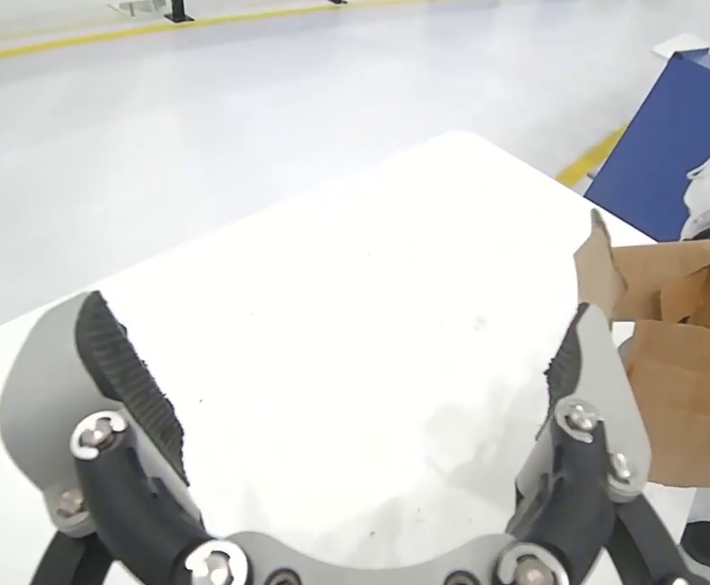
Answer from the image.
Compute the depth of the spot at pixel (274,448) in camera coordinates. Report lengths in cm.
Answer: 37.5 centimetres
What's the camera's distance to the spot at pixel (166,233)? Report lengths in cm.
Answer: 143.2 centimetres
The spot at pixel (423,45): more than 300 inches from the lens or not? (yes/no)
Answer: no
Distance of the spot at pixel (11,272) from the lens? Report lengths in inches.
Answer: 48.0 inches
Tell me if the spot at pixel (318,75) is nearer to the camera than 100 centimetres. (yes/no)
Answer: no
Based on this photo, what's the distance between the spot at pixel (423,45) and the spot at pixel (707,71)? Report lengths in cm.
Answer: 234.7 centimetres
